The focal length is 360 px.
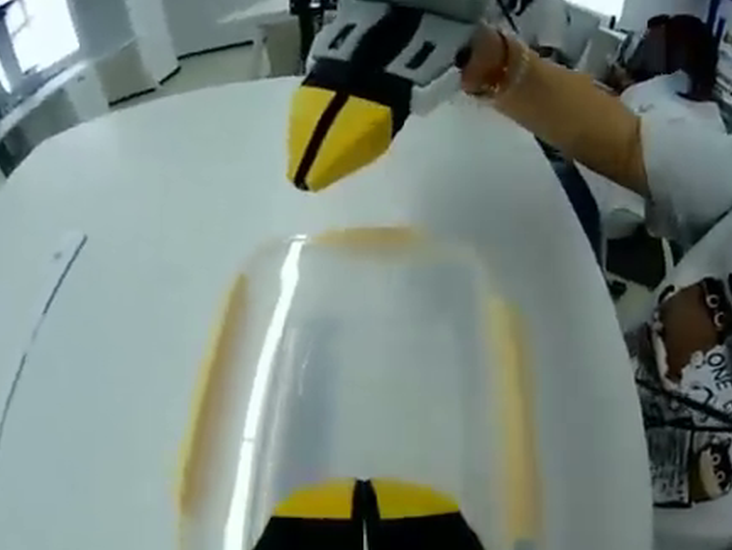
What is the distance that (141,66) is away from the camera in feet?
9.22

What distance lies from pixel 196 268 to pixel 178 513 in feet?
0.69

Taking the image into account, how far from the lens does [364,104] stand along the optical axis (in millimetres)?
143

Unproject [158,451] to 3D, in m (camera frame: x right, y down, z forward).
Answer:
(-0.145, 0.118, 0.194)

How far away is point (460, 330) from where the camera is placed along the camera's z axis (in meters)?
0.25

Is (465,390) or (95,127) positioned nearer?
(465,390)

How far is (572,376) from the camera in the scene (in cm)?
22.6

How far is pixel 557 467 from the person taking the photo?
0.603 feet

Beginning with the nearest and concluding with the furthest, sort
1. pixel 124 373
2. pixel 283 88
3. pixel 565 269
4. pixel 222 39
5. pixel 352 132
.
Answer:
pixel 352 132, pixel 124 373, pixel 565 269, pixel 283 88, pixel 222 39

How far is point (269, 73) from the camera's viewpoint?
247.4 centimetres

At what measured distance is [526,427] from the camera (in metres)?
0.20

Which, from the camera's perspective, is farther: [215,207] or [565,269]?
[215,207]

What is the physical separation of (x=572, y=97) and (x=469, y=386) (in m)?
0.26

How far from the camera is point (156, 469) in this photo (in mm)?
185

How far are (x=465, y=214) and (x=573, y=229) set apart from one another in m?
0.12

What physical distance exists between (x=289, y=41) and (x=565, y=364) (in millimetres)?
2508

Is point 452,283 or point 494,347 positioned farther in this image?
point 452,283

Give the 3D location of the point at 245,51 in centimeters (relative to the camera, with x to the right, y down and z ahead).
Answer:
(-145.1, -283.0, 363.9)

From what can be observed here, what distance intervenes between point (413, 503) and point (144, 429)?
0.22 meters

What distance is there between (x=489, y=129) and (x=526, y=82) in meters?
0.24

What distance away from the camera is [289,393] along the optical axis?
225 mm

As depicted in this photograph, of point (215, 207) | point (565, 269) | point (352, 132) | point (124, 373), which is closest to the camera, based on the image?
point (352, 132)

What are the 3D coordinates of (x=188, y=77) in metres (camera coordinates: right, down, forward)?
(-1.951, -2.289, 3.208)
